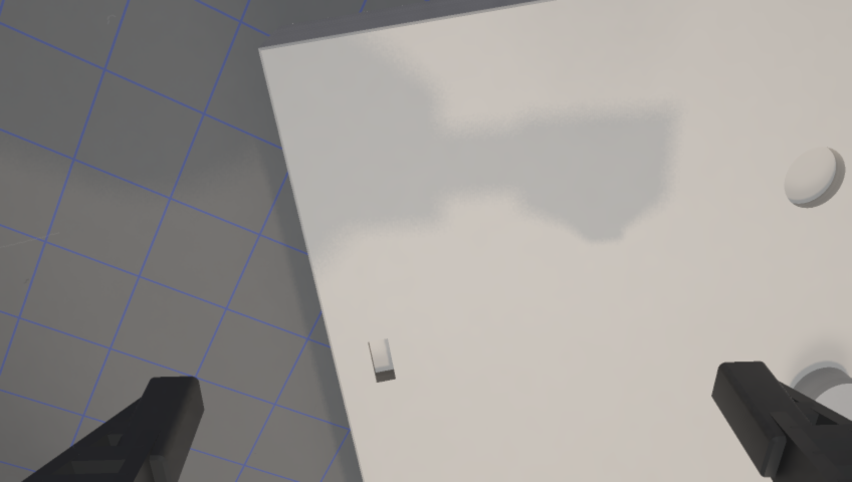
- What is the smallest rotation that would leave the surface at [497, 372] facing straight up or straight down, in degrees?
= 0
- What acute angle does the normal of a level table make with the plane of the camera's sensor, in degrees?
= 67
